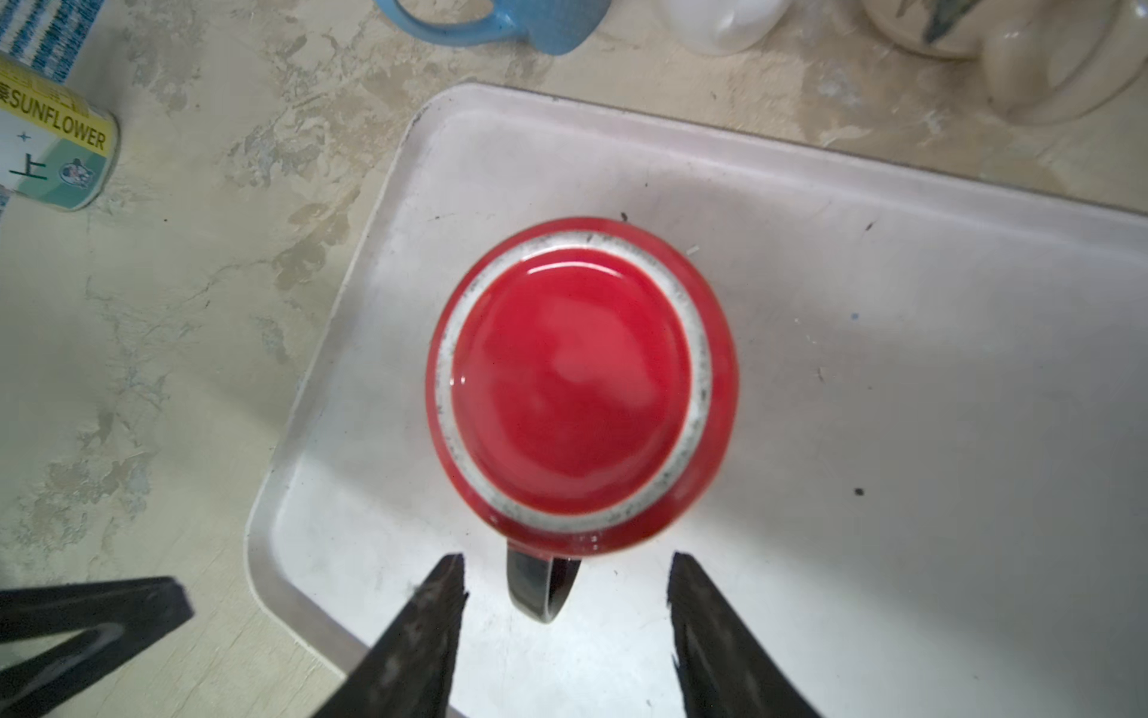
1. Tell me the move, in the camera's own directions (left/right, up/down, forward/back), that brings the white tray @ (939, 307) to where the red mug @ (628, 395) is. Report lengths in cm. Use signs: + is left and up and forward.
12.7, -2.7, -4.5
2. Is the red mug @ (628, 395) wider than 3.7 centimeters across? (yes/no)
Yes.
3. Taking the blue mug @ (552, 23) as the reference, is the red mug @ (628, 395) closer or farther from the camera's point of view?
closer
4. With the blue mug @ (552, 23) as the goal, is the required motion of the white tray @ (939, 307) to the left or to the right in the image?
left
